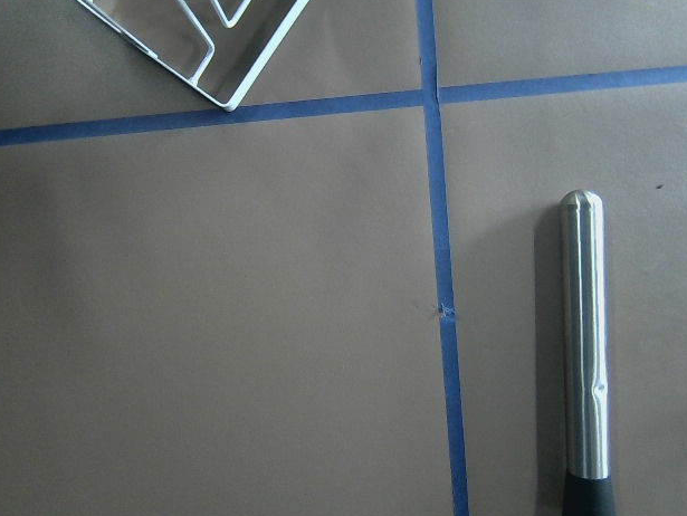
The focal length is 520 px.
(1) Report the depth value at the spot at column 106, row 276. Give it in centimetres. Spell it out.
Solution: Thirty-three centimetres
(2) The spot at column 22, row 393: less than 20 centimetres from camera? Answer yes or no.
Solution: No
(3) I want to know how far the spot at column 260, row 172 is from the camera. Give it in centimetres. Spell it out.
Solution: Thirty-two centimetres
